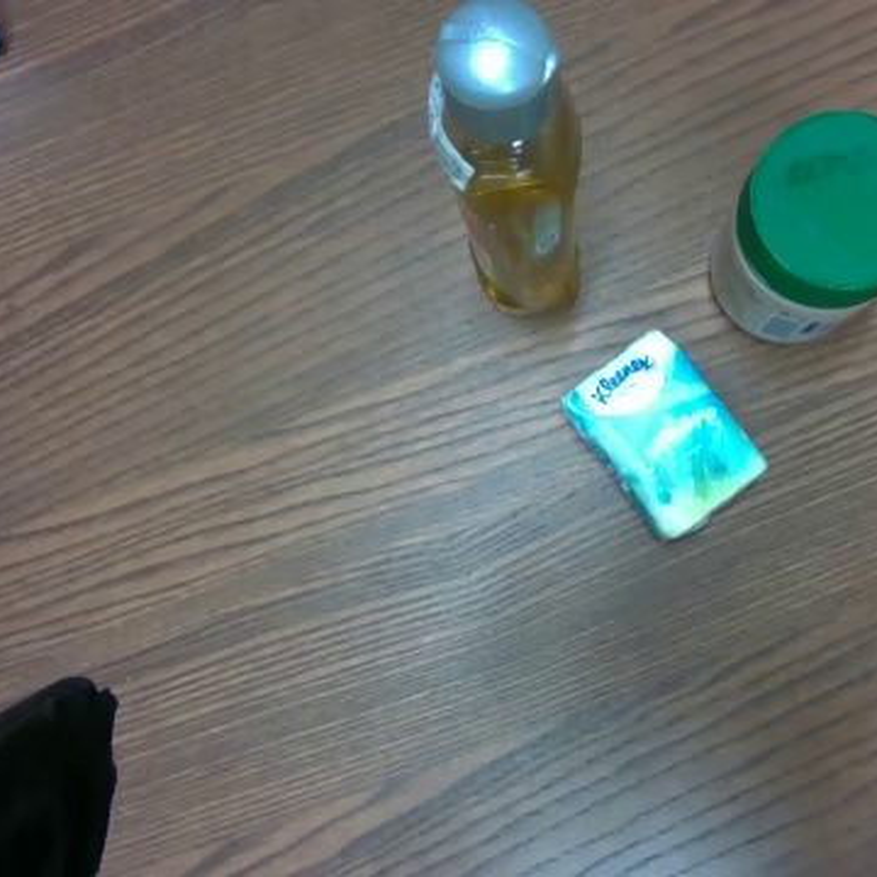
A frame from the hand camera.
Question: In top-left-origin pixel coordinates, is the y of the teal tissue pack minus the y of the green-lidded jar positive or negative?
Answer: positive

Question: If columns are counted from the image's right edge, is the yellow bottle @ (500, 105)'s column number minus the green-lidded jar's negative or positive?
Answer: positive

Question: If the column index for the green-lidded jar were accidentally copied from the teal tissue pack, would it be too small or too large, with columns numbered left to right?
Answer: too small

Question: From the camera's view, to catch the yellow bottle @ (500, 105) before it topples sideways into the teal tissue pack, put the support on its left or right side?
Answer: right

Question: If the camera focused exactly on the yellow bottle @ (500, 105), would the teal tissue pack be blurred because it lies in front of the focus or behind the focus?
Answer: behind the focus

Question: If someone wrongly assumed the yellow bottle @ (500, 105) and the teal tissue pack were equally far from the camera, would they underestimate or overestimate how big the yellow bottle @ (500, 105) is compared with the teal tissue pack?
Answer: overestimate

